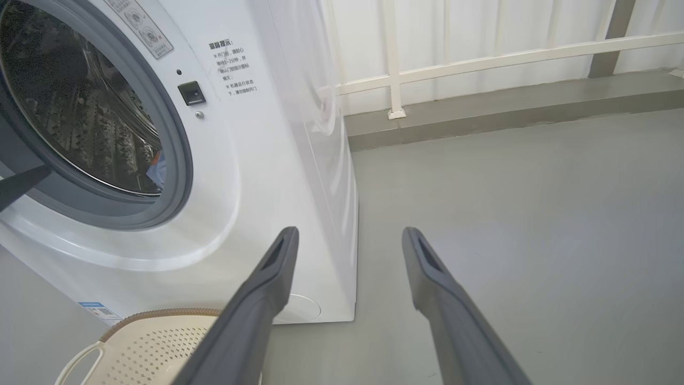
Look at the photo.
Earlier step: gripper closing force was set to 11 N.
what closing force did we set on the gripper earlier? The gripper closing force was set to 11 N.
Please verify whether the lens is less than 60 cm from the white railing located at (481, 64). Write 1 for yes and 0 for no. 0
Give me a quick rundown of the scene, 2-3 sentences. A white front-loading washing machine stands on a smooth grey floor with its door open, and a cream basket sits in front of it. Behind is a low grey ledge with a white railing and white wall panels. Two dark gripper fingers reach in from the bottom edge.
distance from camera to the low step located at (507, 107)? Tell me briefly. Roughly 96.4 cm from the viewpoint.
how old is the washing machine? Can't tell from the photo.
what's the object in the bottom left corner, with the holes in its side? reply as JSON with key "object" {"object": "laundry basket"}
